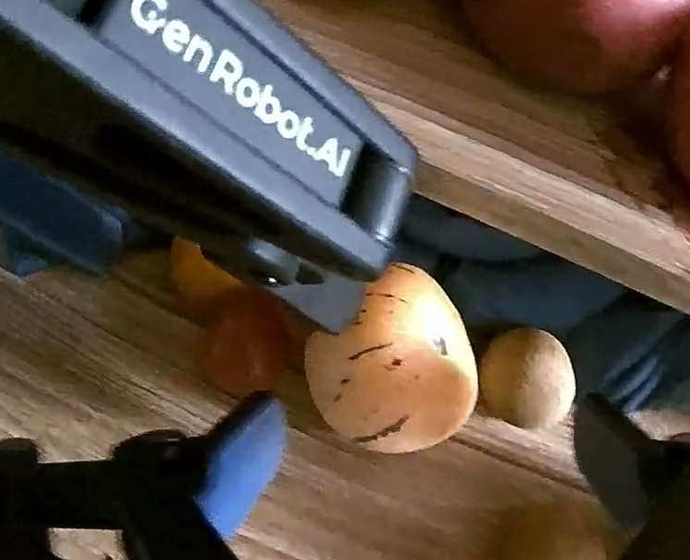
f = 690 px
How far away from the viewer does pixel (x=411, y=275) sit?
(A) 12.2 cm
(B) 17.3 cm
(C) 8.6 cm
(B)

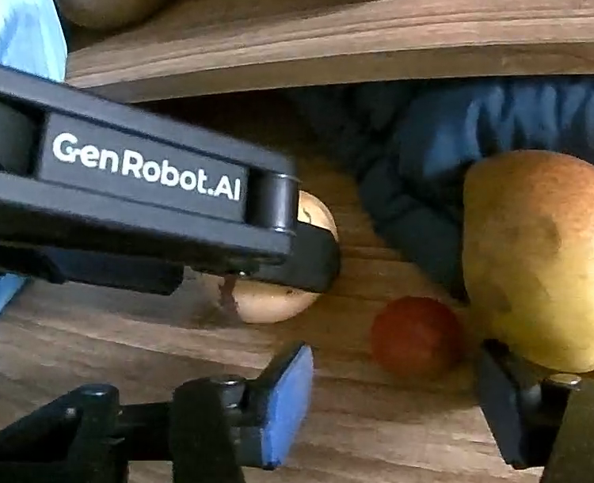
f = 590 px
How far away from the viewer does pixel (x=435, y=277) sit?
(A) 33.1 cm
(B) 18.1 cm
(B)

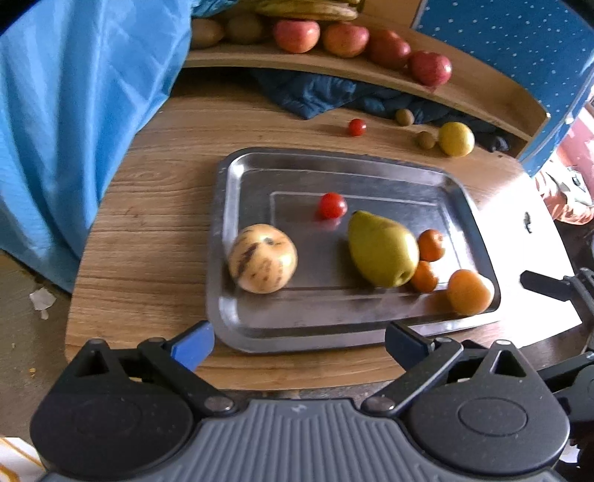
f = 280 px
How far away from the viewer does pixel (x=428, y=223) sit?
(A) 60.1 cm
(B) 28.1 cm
(B)

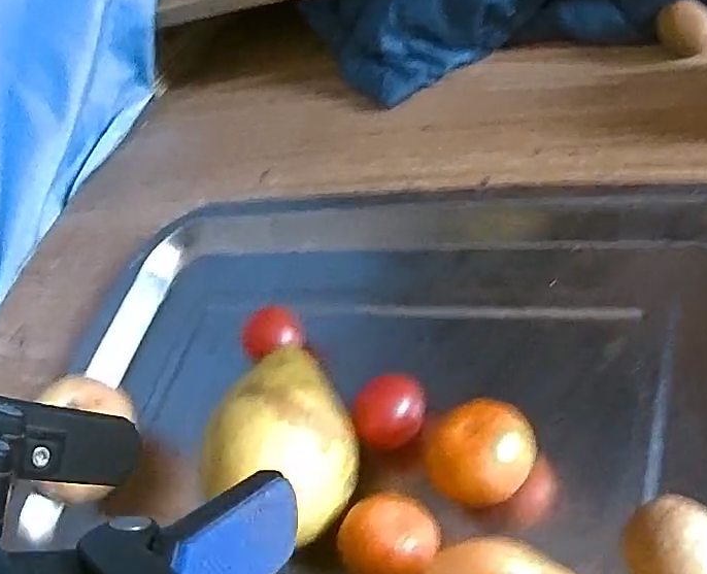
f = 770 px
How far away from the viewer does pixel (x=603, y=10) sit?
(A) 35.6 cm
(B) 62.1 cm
(A)

